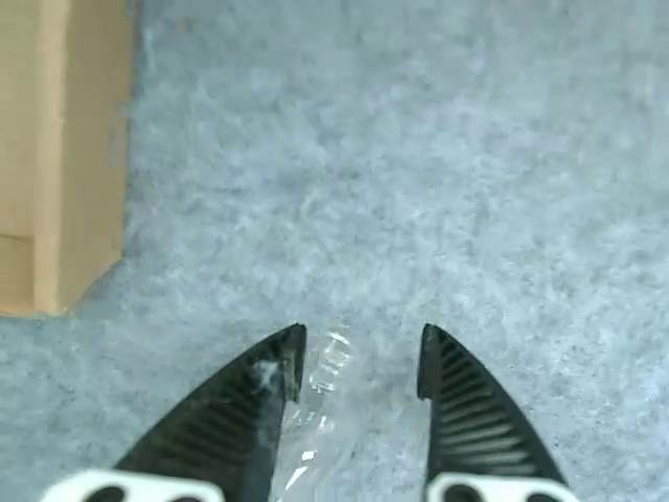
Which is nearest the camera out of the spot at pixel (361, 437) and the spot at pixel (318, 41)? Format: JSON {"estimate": "spot at pixel (318, 41)"}
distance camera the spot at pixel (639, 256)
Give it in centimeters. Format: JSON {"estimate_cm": 15.9}
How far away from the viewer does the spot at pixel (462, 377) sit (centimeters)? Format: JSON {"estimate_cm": 10.4}
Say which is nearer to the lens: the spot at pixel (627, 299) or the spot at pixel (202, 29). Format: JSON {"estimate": "spot at pixel (202, 29)"}
